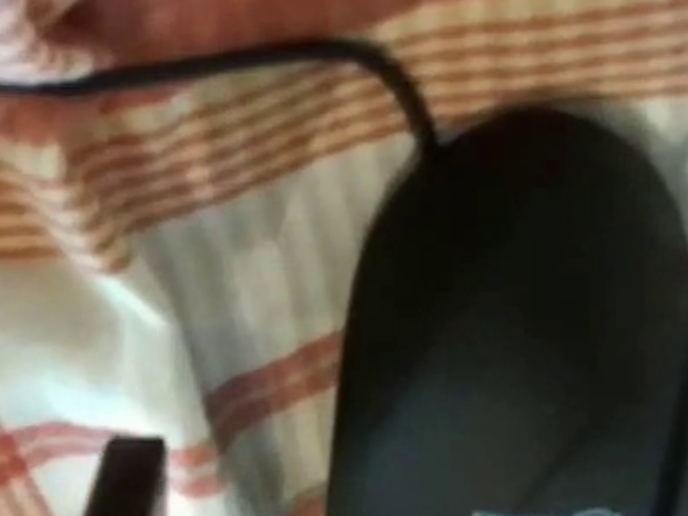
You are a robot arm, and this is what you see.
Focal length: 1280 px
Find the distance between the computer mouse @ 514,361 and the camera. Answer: 17.9 centimetres
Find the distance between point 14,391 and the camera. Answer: 18.2 centimetres
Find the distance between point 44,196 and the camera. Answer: 17.0 centimetres
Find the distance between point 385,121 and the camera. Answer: 19.3 centimetres
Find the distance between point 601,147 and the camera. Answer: 18.8 centimetres
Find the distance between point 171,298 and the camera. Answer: 18.8 centimetres
